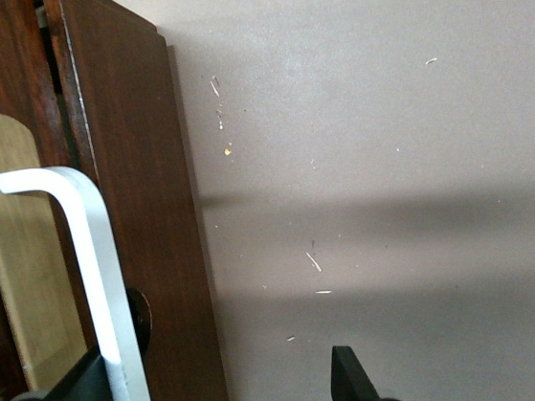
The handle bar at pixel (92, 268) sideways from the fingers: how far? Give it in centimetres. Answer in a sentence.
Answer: Compared with the fingertips, the handle bar at pixel (92, 268) sits off to the side by 4.1 centimetres to the left.
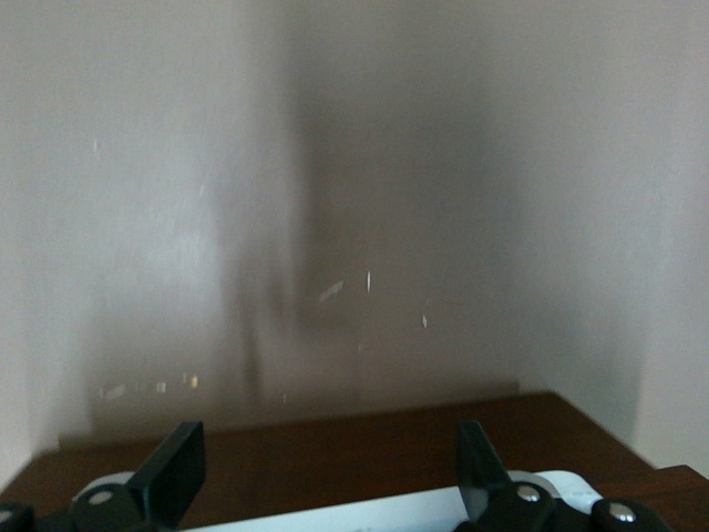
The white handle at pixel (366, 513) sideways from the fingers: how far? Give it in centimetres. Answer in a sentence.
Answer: Compared with the fingertips, the white handle at pixel (366, 513) sits off to the side by 1.4 centimetres to the right.
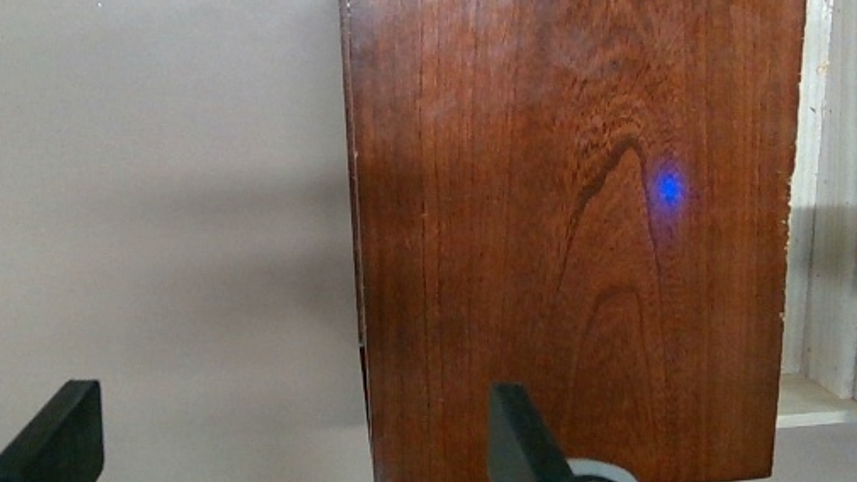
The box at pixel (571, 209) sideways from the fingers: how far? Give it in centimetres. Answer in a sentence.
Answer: Compared with the fingertips, the box at pixel (571, 209) sits off to the side by 14.5 centimetres to the right.
